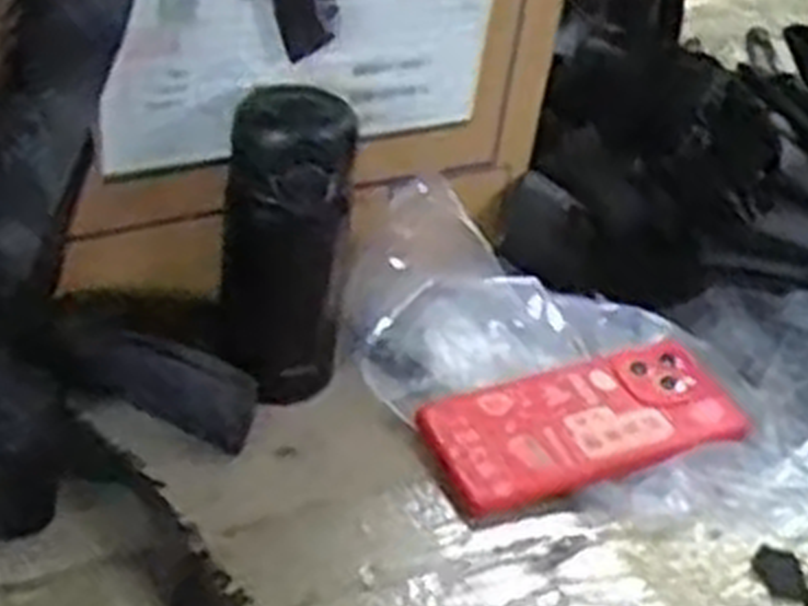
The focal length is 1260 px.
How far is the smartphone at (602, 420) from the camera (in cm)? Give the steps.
Edge pixels: (435, 467), (719, 381)
Physical span parallel to the image plane ~ 15.9 cm
Apparent span = sqrt((719 - 435)**2 + (467 - 381)**2) = 297 px
Distance = focal length * physical span / apparent span = 1260 * 15.9 / 297 = 67.5 cm
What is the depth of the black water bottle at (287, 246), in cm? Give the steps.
Edge pixels: (299, 86), (266, 404)
Physical span parallel to the image plane ~ 16.4 cm
Apparent span = sqrt((299 - 266)**2 + (404 - 86)**2) = 320 px
Distance = focal length * physical span / apparent span = 1260 * 16.4 / 320 = 64.6 cm
